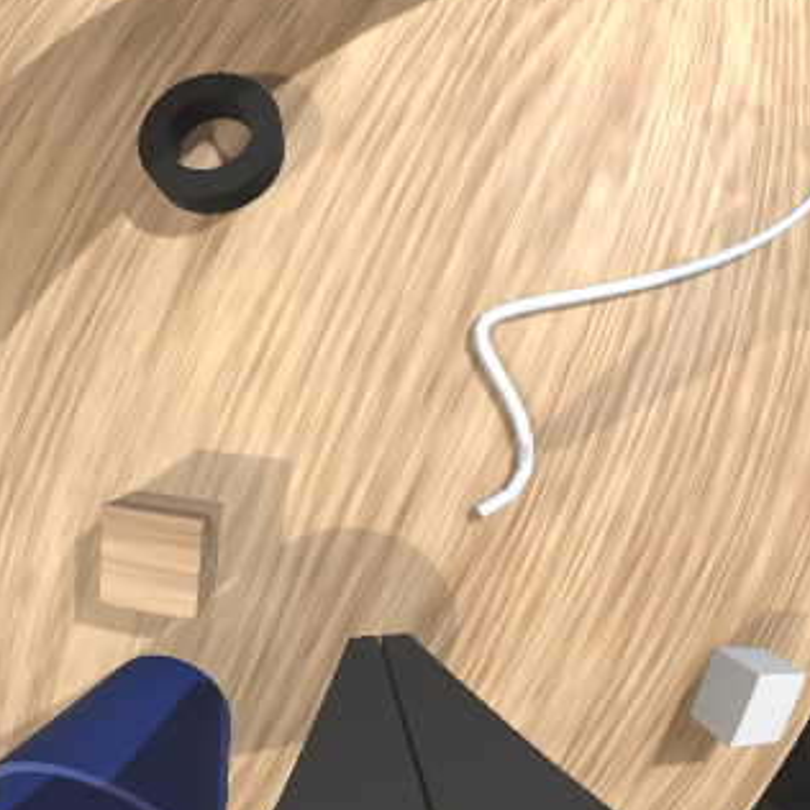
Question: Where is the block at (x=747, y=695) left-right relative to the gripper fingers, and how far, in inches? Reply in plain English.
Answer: In the left-right direction, the block at (x=747, y=695) is displaced from the claw by 6.7 inches right.

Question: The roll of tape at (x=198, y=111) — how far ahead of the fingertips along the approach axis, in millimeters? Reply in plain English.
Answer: The approach-axis offset between the TCP and the roll of tape at (x=198, y=111) is 69 millimeters.

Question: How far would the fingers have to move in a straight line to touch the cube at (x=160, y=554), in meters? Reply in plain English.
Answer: The cube at (x=160, y=554) is located 0.082 meters from the end effector's fingertips.

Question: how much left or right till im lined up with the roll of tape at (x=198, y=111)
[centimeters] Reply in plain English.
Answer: To be in line with the roll of tape at (x=198, y=111), the fingertips should slide 6.2 centimeters left.

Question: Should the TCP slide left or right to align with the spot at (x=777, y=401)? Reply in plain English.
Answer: To bring the tool in line with the spot at (x=777, y=401), nudge it right.

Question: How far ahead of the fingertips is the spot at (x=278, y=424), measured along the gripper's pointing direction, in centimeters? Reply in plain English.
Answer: Along the tool axis, the spot at (x=278, y=424) sits beyond the tool tip by 8.2 centimeters.

